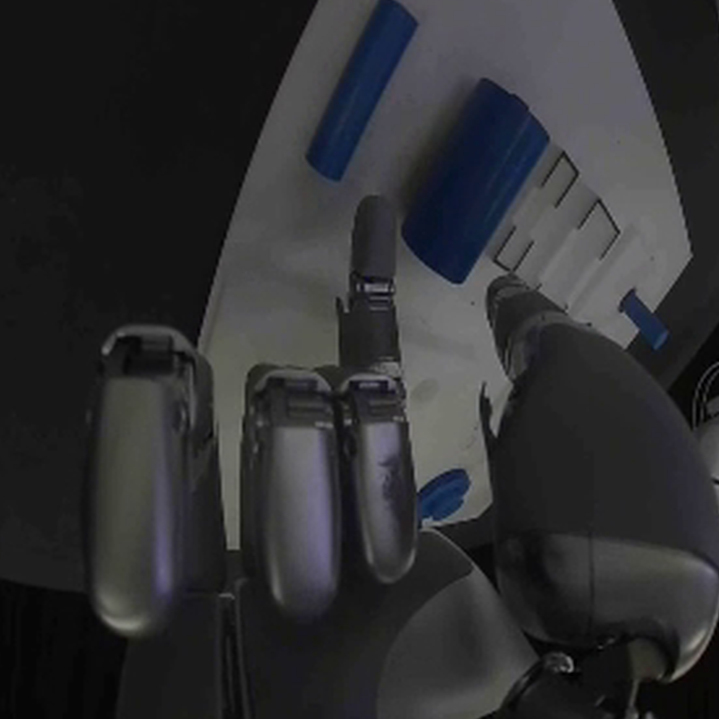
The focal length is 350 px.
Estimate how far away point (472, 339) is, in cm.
21.4
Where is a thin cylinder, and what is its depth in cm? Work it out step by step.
Location: (360, 87)
Edges: (318, 174), (401, 6)
Apparent span = √((401 − 318)² + (174 − 6)²) = 187 px
Real span ≈ 5.0 cm
Depth = focal length × real span / apparent span = 350 × 5.0 / 187 = 9.4 cm
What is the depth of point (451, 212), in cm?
12.5
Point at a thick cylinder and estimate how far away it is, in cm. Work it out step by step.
Location: (470, 175)
Edges: (433, 157), (508, 204)
Apparent span = √((508 − 433)² + (204 − 157)²) = 89 px
Real span ≈ 3.1 cm
Depth = focal length × real span / apparent span = 350 × 3.1 / 89 = 12.2 cm
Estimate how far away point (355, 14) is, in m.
0.095
